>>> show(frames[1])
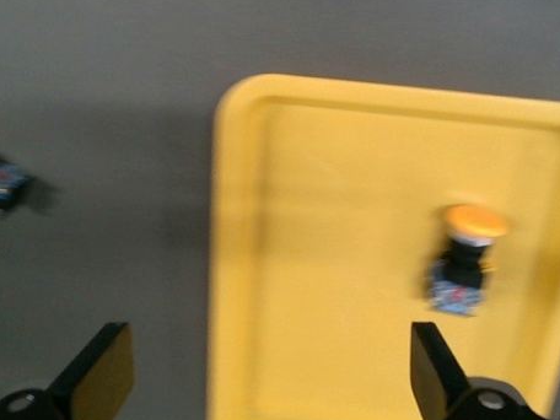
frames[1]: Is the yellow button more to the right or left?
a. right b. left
a. right
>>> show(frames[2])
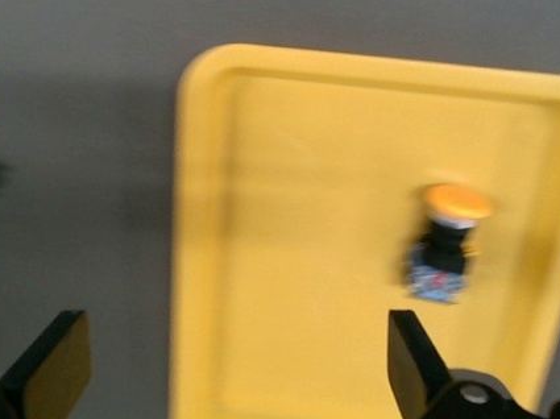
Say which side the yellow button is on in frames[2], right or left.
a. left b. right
b. right
